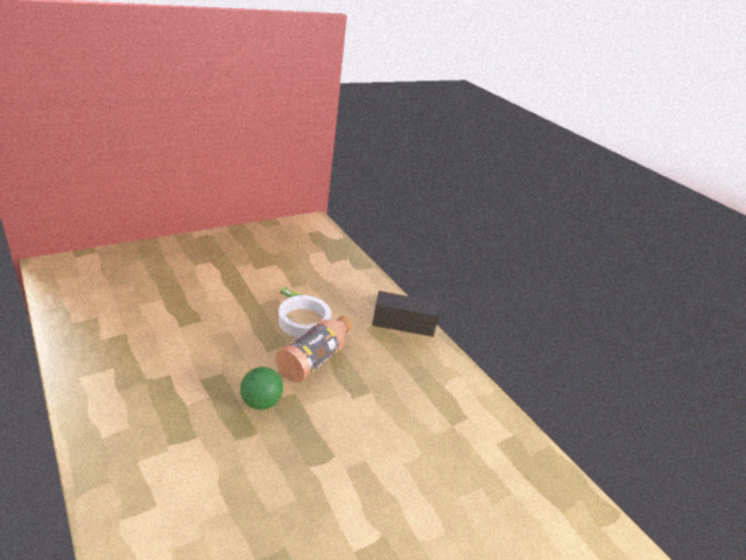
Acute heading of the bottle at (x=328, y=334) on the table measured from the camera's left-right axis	56°
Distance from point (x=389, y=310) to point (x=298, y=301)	17.5 centimetres
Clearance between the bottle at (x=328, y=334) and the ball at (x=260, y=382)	3.2 centimetres
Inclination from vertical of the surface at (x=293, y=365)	0°
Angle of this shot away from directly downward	55°
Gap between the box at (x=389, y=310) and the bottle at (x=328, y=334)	6.0 centimetres
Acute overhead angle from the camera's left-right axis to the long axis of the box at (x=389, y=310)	7°
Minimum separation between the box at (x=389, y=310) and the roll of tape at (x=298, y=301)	8.0 centimetres
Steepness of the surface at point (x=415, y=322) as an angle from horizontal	90°
